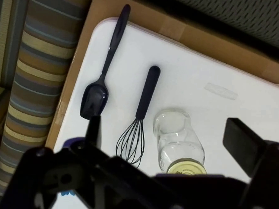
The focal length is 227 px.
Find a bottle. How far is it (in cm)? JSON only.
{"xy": [180, 140], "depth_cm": 44.9}
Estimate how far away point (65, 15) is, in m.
0.51
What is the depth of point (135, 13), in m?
0.48
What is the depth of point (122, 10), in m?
0.44
